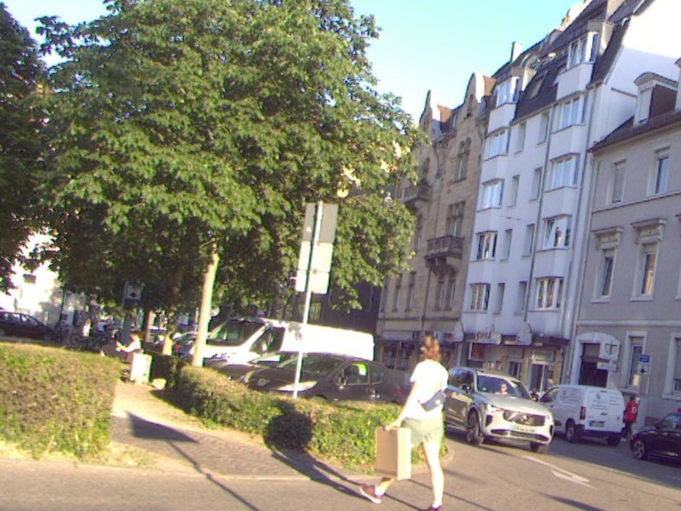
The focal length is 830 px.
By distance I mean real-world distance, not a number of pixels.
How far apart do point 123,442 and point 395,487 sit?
3.64 meters

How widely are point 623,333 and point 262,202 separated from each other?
17.9 m

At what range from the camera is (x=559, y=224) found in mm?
39527

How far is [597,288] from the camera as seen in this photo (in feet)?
112

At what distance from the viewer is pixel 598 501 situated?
11.2 meters

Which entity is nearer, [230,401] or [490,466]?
[230,401]

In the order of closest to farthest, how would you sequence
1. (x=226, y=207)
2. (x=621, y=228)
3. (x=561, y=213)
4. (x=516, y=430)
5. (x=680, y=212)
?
(x=226, y=207), (x=516, y=430), (x=680, y=212), (x=621, y=228), (x=561, y=213)

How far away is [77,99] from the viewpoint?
15.9m

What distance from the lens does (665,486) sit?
50.0 ft

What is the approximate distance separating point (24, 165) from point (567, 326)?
21993mm

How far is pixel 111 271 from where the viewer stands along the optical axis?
78.7 ft

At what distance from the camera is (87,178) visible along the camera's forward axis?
15.7 metres

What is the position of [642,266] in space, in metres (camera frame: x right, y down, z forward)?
(11.77, 0.25, 31.42)

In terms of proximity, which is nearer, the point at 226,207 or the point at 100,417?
the point at 100,417

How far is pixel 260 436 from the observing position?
1205 cm

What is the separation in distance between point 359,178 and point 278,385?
4304mm

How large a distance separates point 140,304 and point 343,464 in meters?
27.6

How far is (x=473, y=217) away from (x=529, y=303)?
1018 centimetres

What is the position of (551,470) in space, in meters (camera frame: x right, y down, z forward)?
(3.93, 3.86, 15.01)

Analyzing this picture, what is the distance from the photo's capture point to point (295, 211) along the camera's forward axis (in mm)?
20702

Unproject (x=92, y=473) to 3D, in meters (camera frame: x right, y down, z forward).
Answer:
(-2.29, 1.99, 8.28)

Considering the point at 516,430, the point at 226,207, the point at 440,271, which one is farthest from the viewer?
the point at 440,271

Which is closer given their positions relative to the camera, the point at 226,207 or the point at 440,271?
the point at 226,207
